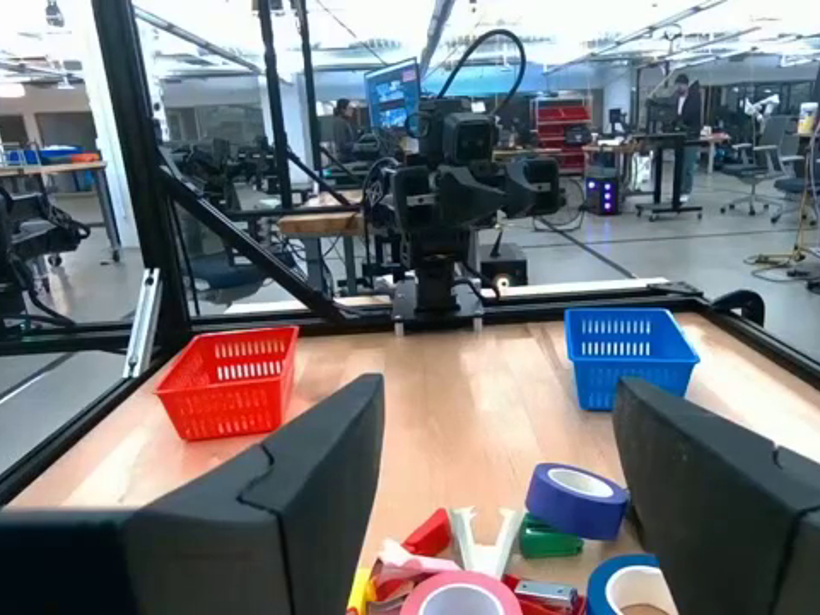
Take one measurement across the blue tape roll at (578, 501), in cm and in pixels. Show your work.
Actual size ≈ 5.7 cm
Edges: (530, 488), (622, 516)
Size in pixels = √((622 - 530)² + (516 - 488)²) = 96 px
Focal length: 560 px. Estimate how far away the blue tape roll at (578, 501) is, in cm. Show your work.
Distance from the camera = focal length · actual size / size in pixels = 560 · 5.7 / 96 = 33.2 cm
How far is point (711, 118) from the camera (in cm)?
509.2
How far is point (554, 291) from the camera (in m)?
0.892
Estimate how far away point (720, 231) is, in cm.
533.0
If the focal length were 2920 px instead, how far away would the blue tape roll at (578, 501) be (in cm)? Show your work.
Distance from the camera = focal length · actual size / size in pixels = 2920 · 5.7 / 96 = 173.4 cm
